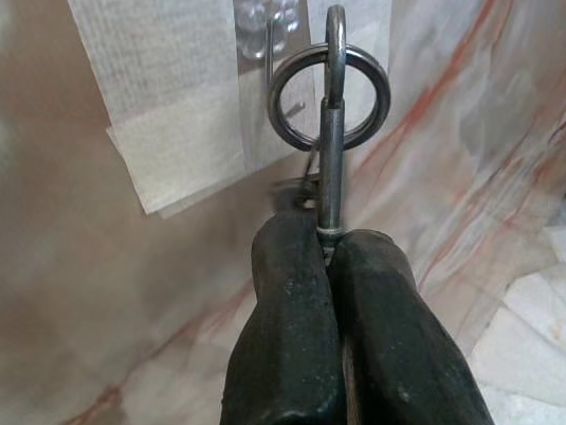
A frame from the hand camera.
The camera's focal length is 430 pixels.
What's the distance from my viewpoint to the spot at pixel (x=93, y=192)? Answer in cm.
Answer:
10.8 centimeters.
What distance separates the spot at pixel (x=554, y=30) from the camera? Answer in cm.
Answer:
22.6 centimeters.
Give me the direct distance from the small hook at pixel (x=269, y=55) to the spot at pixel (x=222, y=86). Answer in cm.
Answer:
1.5 centimeters.
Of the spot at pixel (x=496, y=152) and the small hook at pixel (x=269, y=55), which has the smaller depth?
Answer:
The small hook at pixel (x=269, y=55).
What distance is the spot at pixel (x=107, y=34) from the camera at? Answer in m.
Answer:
0.089 meters.
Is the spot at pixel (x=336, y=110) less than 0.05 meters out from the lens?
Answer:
No.
